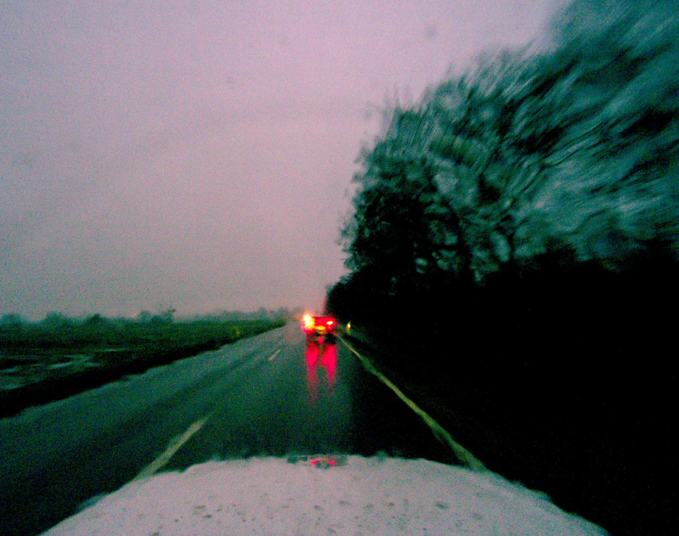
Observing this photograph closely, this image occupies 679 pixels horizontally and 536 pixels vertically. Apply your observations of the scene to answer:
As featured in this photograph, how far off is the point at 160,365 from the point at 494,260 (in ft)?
55.2

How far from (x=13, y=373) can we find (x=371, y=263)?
25.5 meters

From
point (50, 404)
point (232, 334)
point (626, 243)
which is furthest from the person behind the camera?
point (232, 334)

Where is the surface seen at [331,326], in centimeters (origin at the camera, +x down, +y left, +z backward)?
(331, 56, -2101)

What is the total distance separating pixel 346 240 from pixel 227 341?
1077 centimetres

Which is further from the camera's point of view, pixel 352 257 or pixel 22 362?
pixel 352 257

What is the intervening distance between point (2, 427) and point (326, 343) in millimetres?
16459

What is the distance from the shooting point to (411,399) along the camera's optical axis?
21.3 feet

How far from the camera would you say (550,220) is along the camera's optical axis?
13.4 meters

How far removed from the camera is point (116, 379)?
1028 centimetres

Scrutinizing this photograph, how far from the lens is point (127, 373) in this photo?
11579 millimetres

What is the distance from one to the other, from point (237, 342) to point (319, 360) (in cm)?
944

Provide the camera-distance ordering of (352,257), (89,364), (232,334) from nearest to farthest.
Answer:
(89,364) → (232,334) → (352,257)

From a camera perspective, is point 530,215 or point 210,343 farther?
point 210,343

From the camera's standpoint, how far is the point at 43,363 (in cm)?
2224

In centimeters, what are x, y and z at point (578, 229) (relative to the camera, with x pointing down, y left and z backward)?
(-118, -784, -1325)

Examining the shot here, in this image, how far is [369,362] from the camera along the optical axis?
38.6 feet

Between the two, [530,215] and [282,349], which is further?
[282,349]

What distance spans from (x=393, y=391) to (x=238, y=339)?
22.2m

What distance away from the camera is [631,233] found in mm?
9937

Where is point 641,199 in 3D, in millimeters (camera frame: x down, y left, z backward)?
(-1637, -7565, -10344)

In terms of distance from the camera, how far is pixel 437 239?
20148 millimetres

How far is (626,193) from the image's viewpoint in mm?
7560
